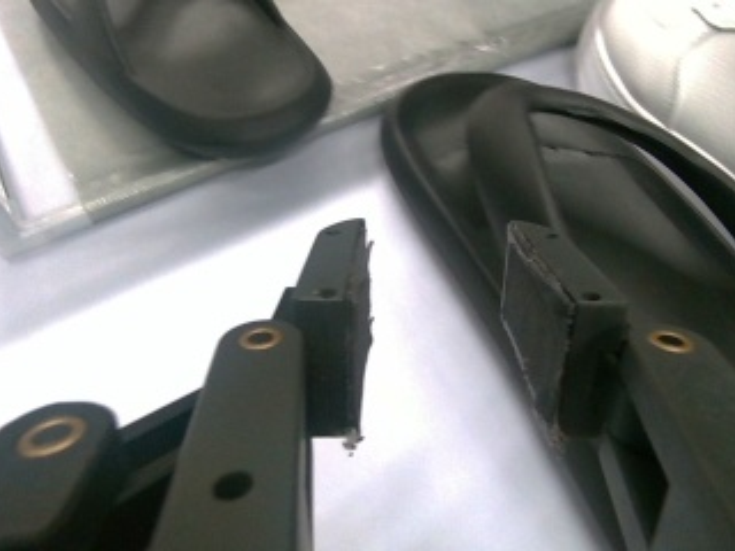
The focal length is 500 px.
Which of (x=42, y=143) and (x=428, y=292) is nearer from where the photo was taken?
(x=428, y=292)

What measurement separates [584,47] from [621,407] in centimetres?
27.3

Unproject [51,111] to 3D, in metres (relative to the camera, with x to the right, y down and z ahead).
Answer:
(-0.162, -0.085, 0.268)

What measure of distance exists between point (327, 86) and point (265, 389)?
0.647ft

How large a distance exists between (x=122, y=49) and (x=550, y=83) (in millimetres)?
230

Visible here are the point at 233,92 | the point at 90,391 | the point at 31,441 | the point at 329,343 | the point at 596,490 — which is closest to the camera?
the point at 31,441

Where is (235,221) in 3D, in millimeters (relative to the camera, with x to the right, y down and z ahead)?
(-58, -24, 227)

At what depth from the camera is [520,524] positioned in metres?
0.154

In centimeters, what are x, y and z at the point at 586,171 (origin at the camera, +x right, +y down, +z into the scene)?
(9.9, -4.7, 21.7)

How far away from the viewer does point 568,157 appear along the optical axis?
8.74 inches

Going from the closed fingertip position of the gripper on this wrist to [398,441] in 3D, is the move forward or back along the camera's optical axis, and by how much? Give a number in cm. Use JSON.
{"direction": "forward", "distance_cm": 6.3}

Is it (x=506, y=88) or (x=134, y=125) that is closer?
(x=506, y=88)

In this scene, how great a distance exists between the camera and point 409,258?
216mm

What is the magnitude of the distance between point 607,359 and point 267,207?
7.15 inches

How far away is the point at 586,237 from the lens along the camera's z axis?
0.637 ft

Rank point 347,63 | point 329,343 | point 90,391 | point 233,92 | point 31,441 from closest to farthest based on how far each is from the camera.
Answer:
point 31,441 < point 329,343 < point 90,391 < point 233,92 < point 347,63

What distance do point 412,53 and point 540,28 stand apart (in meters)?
0.093

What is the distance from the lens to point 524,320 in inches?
3.89

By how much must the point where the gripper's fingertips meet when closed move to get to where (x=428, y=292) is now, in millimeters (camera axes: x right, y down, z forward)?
(13, 12, 98)

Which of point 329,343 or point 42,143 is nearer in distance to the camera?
point 329,343

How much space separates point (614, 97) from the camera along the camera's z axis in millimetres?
247

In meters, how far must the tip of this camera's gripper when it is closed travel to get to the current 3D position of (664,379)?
0.054

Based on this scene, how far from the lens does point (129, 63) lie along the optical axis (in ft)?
0.770

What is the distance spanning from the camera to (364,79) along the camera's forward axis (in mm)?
284

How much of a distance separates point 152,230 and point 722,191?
0.751ft

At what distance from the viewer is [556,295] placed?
0.269 feet

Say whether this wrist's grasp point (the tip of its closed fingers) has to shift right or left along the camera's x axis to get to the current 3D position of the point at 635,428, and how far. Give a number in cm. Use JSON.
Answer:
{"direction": "right", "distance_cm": 2.7}
